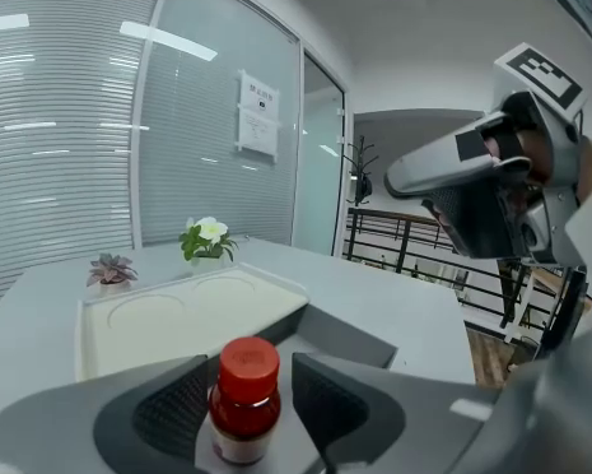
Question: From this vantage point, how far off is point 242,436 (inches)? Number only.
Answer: 2.4

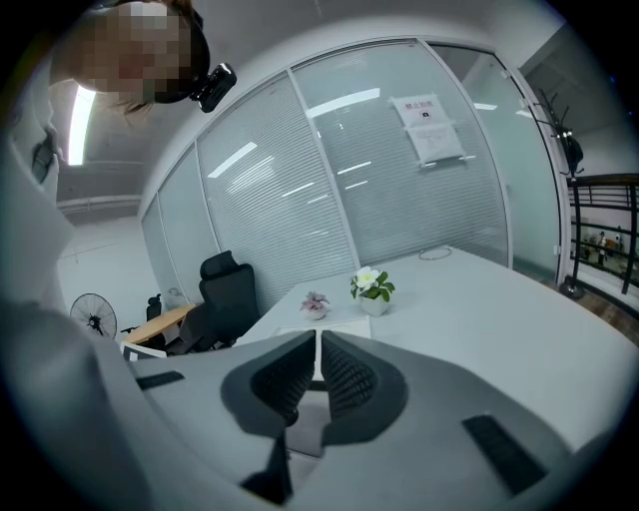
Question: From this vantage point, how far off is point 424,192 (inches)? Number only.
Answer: 28.5

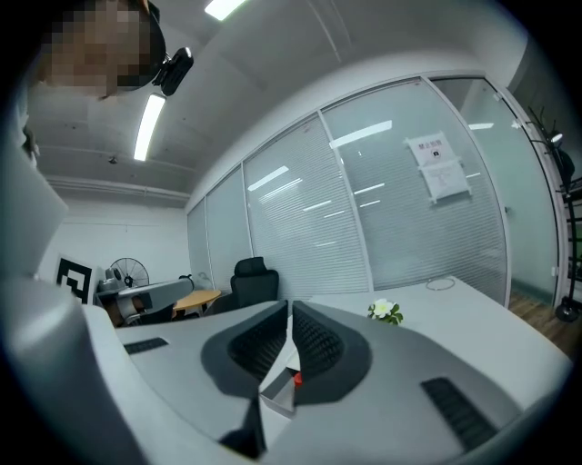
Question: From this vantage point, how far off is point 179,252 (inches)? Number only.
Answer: 96.5

